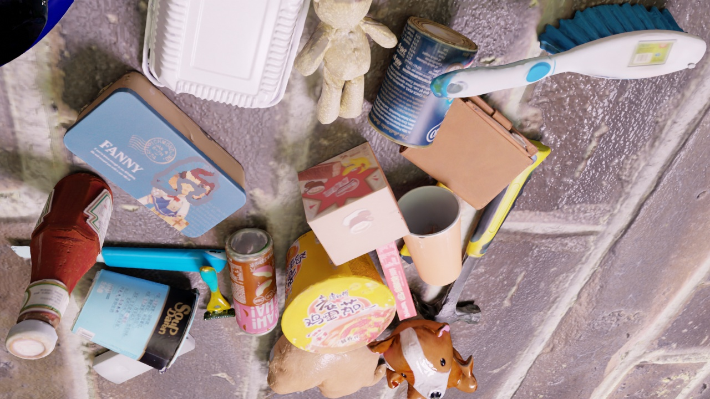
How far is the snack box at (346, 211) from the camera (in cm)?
57.7
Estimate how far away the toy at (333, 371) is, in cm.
78.1
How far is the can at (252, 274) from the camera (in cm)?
65.0
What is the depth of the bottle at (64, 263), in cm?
47.6
